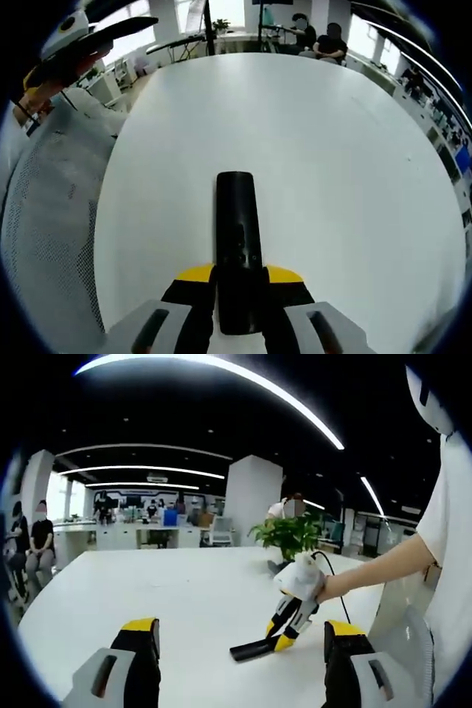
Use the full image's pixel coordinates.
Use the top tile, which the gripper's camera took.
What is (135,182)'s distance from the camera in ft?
0.581

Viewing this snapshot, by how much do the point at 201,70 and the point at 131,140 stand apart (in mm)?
323

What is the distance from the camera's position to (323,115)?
0.805 ft

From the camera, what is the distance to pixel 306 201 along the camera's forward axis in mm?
154

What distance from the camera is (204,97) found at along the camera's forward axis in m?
0.283

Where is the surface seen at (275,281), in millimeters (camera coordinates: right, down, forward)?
(23, 60, 75)

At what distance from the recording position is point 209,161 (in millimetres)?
189

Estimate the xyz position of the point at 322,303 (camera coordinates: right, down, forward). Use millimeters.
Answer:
(41, 58, 47)

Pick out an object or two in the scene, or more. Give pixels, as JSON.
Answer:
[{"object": "mesh chair", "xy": [43, 223]}]

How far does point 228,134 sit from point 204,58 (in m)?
0.552

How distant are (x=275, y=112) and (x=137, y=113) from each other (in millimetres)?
285

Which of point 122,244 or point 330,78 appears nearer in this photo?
point 122,244

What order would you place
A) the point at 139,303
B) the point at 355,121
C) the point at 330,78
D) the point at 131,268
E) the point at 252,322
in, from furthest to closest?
the point at 330,78 → the point at 355,121 → the point at 131,268 → the point at 139,303 → the point at 252,322

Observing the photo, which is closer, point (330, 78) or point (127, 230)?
point (127, 230)

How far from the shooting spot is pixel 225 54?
1.723ft

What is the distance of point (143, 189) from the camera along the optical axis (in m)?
0.171

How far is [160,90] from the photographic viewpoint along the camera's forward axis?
33.8 centimetres

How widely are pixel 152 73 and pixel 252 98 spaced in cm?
400.0
